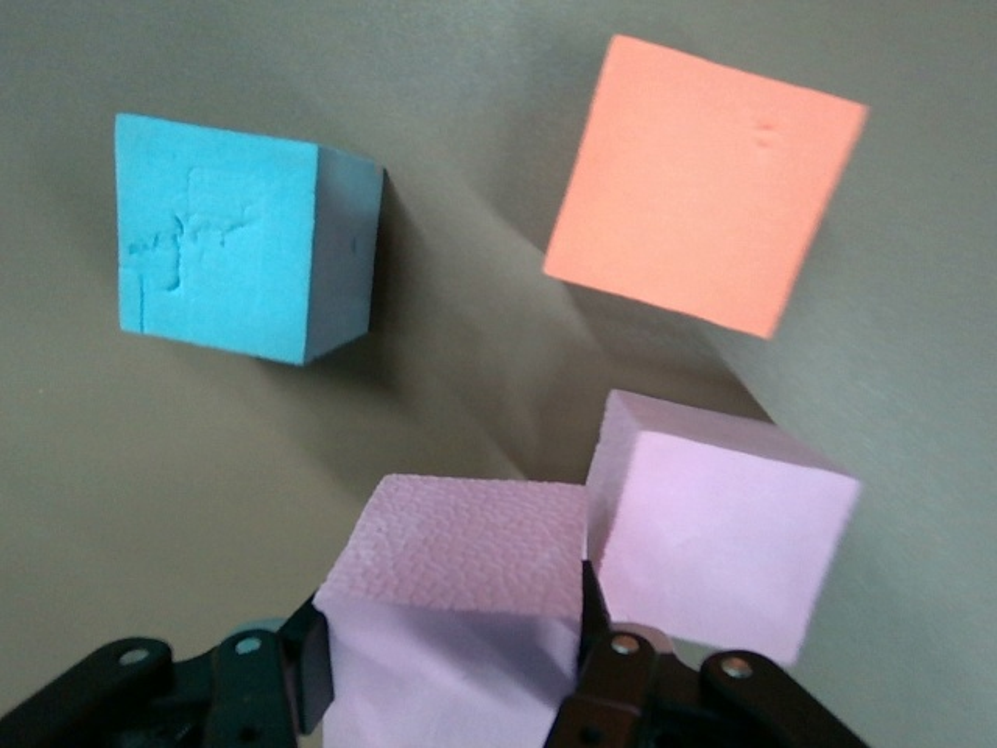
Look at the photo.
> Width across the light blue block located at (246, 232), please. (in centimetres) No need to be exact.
~8cm
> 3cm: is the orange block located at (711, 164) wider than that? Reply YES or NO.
YES
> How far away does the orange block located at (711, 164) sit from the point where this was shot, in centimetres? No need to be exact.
~15cm
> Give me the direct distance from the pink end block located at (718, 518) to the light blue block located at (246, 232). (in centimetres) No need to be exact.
~16cm
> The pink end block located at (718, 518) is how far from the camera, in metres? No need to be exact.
~0.17m
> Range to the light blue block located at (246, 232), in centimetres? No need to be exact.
~17cm
